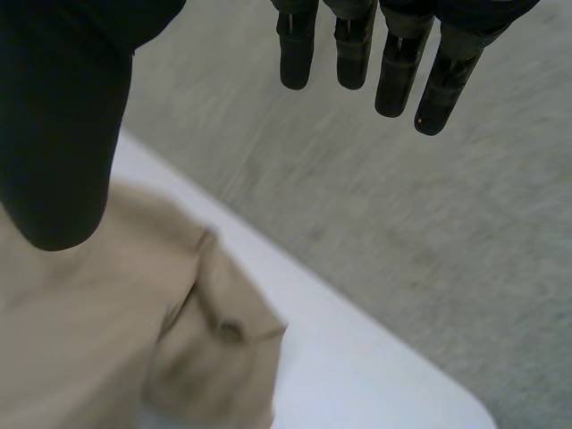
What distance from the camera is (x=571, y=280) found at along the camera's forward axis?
0.567m

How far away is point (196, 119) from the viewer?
74.2 centimetres

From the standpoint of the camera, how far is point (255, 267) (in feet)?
2.149

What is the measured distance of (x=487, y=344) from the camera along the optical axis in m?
0.626

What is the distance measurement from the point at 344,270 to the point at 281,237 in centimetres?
14.3

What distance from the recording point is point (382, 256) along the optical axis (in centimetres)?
66.1

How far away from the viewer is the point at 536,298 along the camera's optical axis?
0.588 metres

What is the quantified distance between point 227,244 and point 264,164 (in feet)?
0.581

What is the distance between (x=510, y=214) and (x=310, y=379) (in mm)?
421

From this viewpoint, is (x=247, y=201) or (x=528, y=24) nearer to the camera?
(x=528, y=24)

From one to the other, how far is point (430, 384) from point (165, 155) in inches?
27.54

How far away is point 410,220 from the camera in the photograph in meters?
0.634

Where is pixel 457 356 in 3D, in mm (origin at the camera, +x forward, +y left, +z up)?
(647, -323, -268)

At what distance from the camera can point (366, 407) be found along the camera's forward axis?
0.533m

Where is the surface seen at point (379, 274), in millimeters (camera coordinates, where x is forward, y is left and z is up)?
(669, -183, -120)

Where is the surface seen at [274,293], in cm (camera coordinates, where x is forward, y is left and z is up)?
(62.9, 1.4, -14.6)

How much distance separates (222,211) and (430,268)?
0.421m

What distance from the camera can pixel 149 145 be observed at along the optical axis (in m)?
0.792

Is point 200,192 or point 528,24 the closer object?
point 528,24

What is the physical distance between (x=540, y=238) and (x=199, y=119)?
0.663 meters
